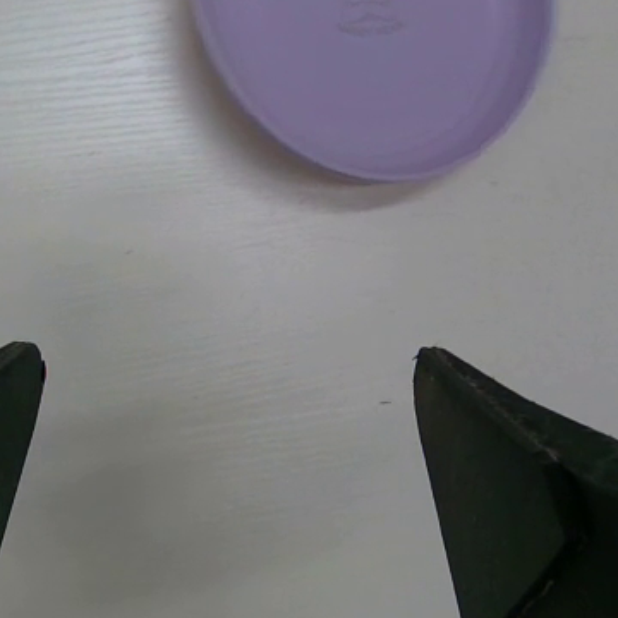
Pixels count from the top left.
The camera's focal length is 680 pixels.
What's the sideways correction so the jaws line up with the purple plate located at (373, 31)?
Options: left 7.2 cm | right 7.2 cm
Answer: right 7.2 cm
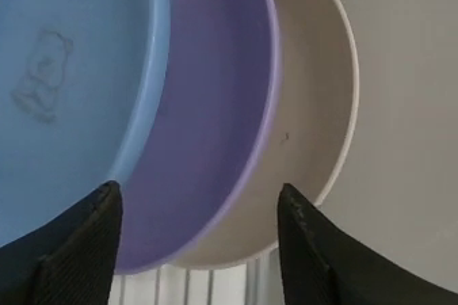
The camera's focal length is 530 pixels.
What's the sideways correction so the jaws line up with the cream plate located at (321, 88)?
Options: right 6.0 cm | left 6.0 cm
Answer: right 6.0 cm
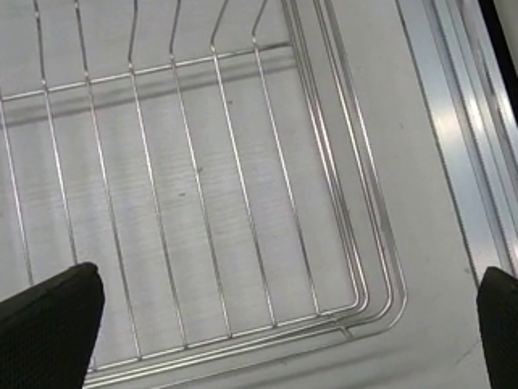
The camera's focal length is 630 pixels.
What's the sideways correction so the jaws line up with the metal rail located at (468, 123)?
Options: left 12.4 cm | right 12.4 cm
Answer: right 12.4 cm
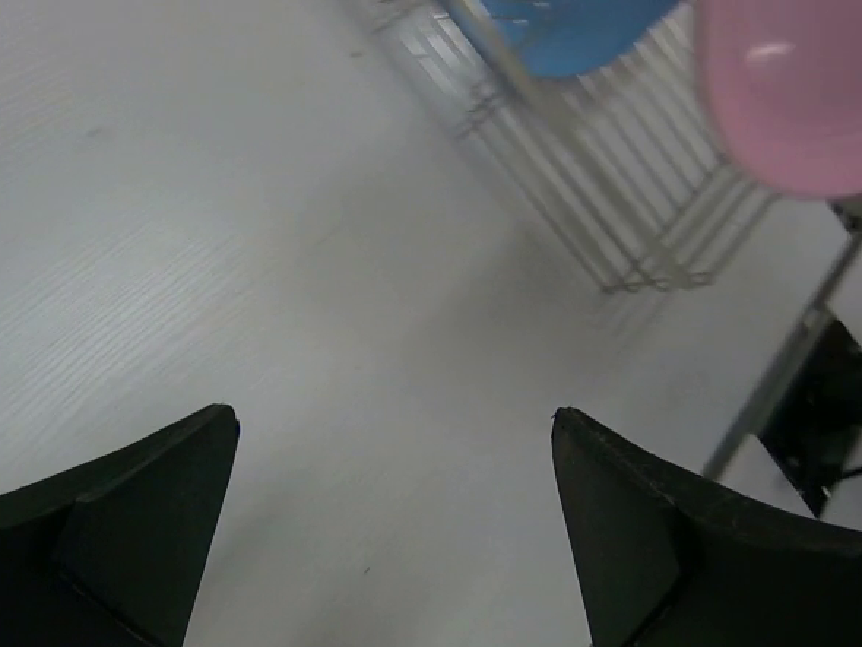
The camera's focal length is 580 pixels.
What's the sideways correction so the jaws line up with the pink plate located at (802, 102)?
Options: right 16.6 cm | left 16.6 cm
Answer: right 16.6 cm
